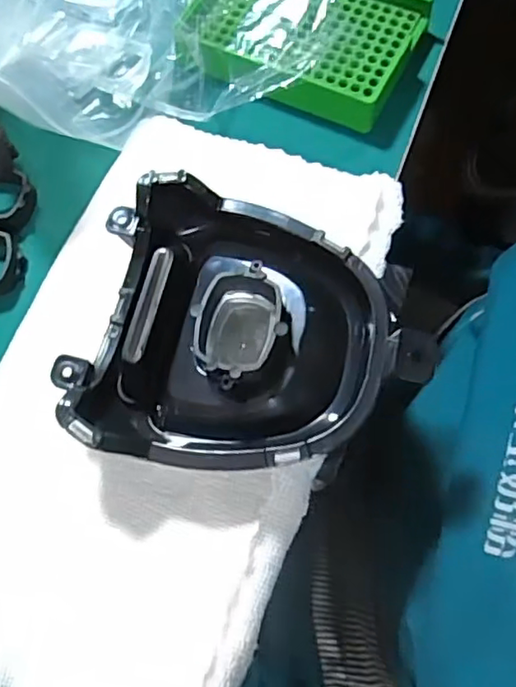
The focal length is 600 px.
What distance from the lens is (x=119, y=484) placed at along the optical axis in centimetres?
29.4

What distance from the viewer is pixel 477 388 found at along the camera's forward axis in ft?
1.09

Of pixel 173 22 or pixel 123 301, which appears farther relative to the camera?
pixel 173 22

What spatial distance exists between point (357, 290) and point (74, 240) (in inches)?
6.15

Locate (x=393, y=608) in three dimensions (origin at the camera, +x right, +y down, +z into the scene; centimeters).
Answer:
(7.0, 13.9, 35.9)

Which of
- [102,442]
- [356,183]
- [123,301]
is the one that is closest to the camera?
[102,442]

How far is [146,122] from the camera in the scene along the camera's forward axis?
0.35 metres

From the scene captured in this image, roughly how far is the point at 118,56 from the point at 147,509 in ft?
0.90

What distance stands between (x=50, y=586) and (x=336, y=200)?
0.792 ft

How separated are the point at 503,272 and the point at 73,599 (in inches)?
10.86

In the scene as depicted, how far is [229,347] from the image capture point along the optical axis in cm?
29.3

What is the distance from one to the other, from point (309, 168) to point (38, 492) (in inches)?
8.77

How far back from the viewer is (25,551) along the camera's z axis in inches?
11.14

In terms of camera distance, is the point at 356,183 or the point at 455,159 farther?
the point at 455,159

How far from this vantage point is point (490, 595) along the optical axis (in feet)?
0.90

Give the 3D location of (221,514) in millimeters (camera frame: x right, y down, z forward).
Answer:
(-18, 75, 287)

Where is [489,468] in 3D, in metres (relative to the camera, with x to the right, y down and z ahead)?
(0.106, 0.055, 0.305)

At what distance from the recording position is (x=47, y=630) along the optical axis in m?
0.27

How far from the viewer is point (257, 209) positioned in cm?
29.3

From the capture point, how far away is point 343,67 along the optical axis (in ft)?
1.15

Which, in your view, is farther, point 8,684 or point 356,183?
point 356,183

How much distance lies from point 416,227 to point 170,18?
282 millimetres

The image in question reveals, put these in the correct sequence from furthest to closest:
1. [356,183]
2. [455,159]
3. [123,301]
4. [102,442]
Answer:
[455,159] > [356,183] > [123,301] > [102,442]
